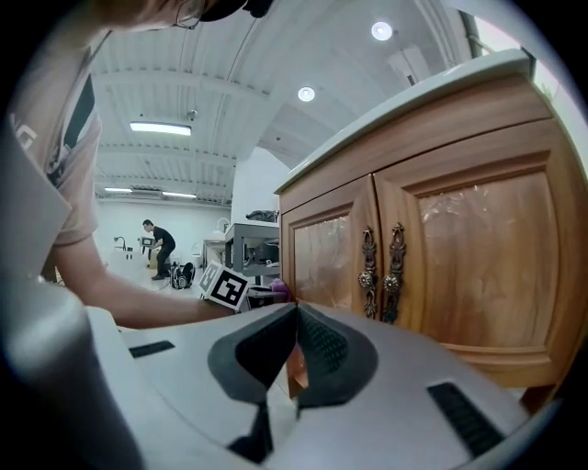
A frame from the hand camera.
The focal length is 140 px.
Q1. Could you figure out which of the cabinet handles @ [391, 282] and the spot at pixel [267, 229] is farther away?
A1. spot at pixel [267, 229]

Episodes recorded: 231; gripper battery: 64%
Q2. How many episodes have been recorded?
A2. 231 episodes

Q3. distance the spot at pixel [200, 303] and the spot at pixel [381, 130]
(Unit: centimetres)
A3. 43.0

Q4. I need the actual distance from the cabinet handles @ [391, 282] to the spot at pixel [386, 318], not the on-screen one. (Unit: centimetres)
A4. 5.8

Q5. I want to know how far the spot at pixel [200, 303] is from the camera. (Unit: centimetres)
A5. 21.8

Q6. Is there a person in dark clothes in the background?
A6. Yes, a person in dark clothes is in the background on the left.

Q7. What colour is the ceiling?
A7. White

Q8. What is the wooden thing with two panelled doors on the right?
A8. A cabinet

